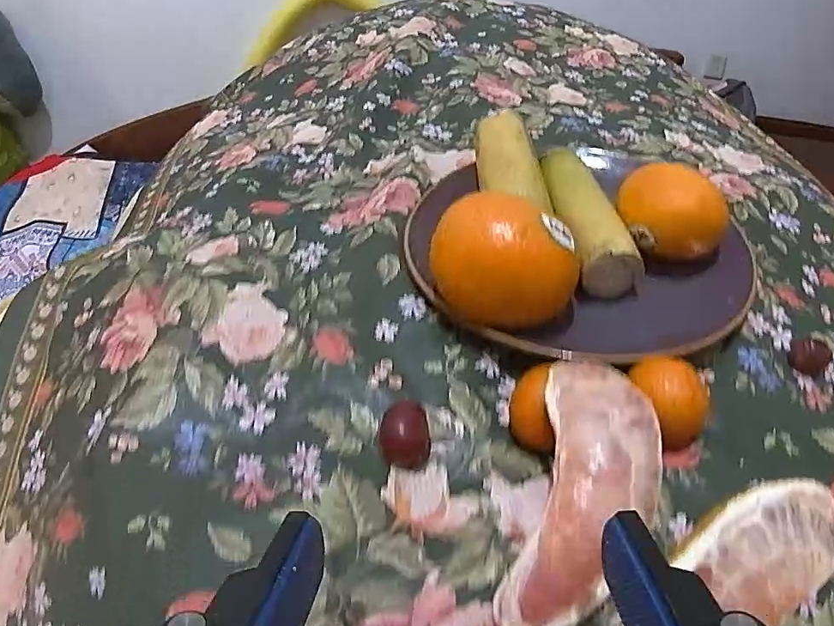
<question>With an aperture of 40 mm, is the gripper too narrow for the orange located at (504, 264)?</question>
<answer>yes</answer>
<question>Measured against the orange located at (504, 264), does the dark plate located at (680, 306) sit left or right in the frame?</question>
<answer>right</answer>
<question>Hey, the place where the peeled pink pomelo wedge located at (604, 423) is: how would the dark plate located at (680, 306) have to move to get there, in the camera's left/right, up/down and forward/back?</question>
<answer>left by 62 mm, down by 53 mm, back by 74 mm</answer>
